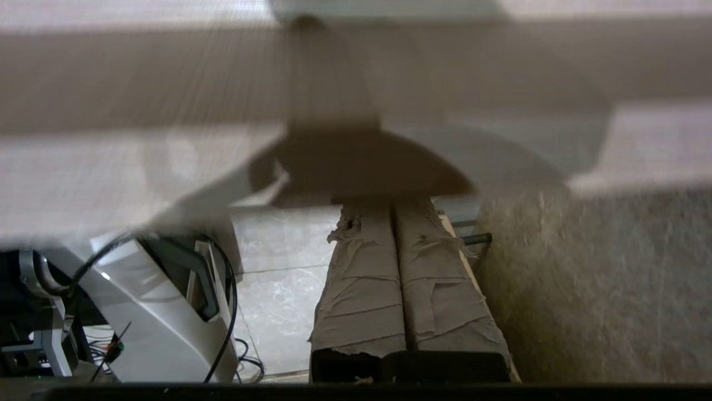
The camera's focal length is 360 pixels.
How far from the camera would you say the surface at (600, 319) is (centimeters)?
49.6 cm
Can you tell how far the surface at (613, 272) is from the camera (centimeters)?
46.2 cm
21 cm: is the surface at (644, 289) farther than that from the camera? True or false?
True
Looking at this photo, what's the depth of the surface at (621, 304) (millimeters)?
456 mm
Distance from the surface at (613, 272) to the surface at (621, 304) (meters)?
0.041 m
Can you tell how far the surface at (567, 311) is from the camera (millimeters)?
564 mm
